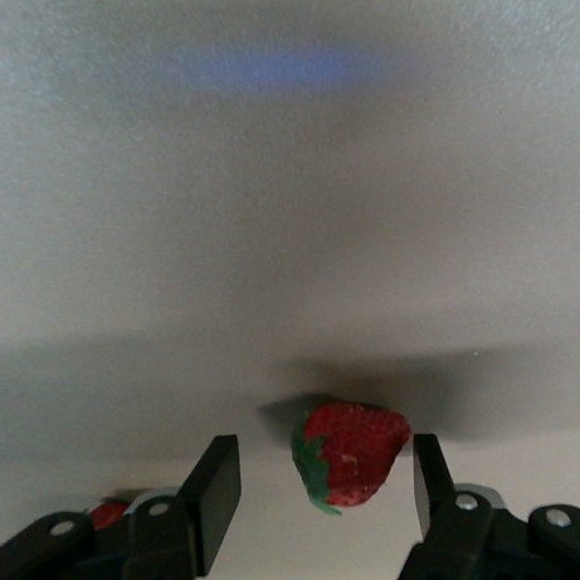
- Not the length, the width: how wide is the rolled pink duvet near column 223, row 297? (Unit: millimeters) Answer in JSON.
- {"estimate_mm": null}
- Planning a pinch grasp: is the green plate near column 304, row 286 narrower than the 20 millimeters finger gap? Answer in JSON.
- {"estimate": null}
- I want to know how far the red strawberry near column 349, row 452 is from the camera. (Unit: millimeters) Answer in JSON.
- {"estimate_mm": 146}
